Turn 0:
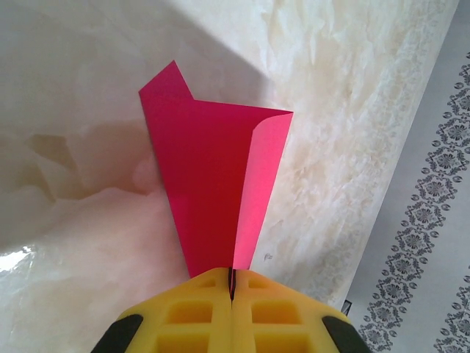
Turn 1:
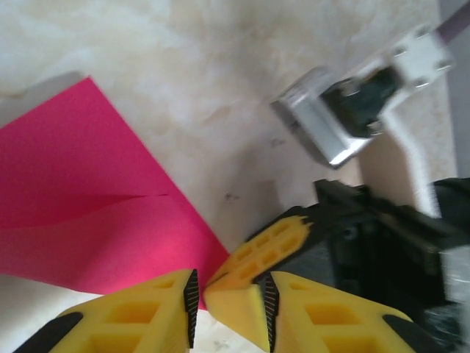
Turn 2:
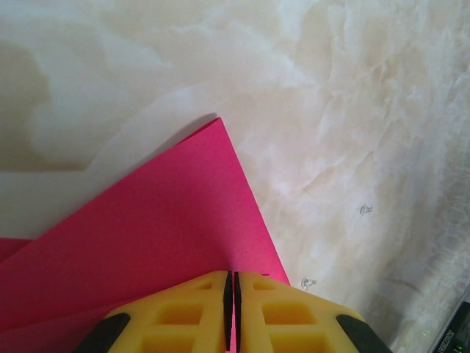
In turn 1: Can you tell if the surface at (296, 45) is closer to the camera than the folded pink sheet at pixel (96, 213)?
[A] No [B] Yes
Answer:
A
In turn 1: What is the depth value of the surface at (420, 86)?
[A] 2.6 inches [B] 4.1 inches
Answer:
B
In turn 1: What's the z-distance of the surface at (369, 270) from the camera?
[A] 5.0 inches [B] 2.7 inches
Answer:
A
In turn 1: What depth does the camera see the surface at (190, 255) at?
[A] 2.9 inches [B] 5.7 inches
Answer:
B
